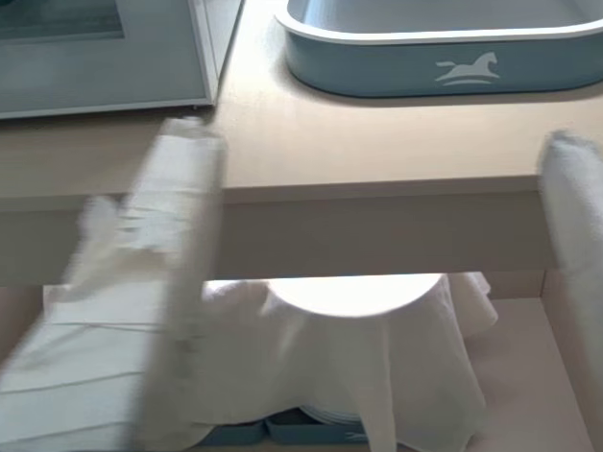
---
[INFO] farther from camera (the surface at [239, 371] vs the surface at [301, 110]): The surface at [239, 371].
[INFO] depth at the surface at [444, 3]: 738 mm.
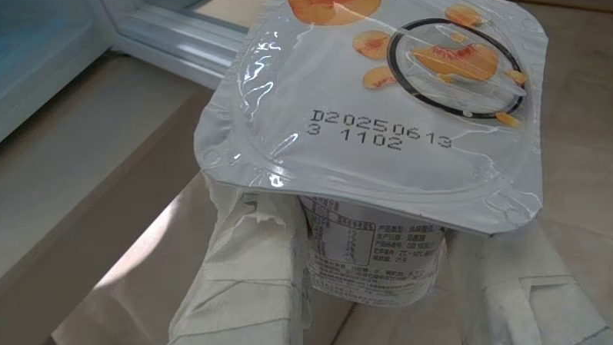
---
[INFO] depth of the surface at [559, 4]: 2089 mm.
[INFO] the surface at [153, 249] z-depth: 766 mm.
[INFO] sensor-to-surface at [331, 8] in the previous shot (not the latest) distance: 748 mm.
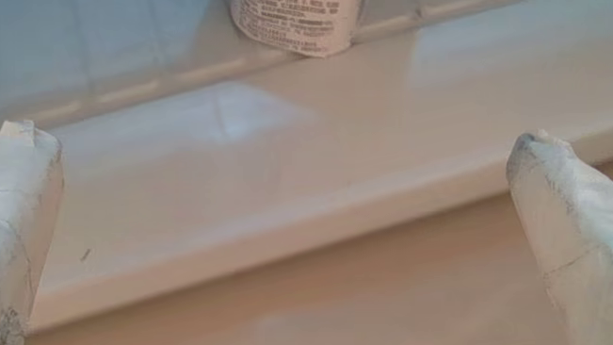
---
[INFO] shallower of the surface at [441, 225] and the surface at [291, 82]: The surface at [291, 82].
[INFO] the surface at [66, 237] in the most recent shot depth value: 189 mm.
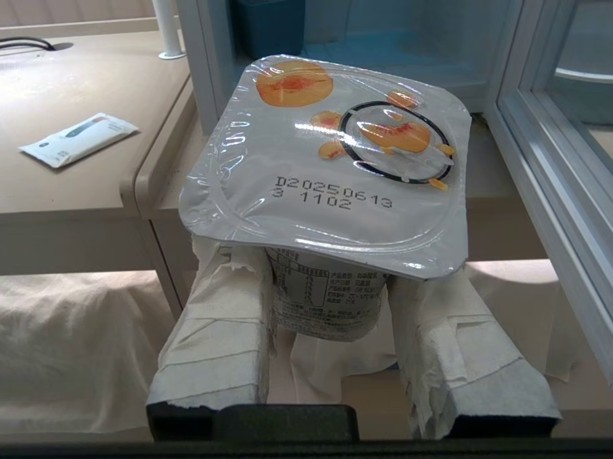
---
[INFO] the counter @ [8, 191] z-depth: 452 mm.
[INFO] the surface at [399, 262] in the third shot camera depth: 244 mm.
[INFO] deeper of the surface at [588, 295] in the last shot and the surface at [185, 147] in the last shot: The surface at [185, 147] in the last shot.
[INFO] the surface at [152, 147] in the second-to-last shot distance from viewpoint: 202 mm.
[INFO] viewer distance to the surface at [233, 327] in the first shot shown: 738 mm.
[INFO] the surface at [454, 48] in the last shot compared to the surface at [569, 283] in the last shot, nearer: The surface at [569, 283] in the last shot.
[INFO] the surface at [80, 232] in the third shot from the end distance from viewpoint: 510 mm.
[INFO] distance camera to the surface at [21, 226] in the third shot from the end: 464 mm.
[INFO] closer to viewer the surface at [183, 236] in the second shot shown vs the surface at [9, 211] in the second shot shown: The surface at [9, 211] in the second shot shown.
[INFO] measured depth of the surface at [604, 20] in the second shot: 2079 mm.
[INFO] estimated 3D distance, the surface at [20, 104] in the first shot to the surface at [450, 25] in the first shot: 450 mm.
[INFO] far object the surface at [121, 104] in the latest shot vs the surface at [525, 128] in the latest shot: The surface at [121, 104] in the latest shot.
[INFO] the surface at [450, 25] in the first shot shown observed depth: 686 mm.
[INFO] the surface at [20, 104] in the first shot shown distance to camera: 556 mm.
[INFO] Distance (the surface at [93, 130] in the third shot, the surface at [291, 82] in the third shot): 70 mm.
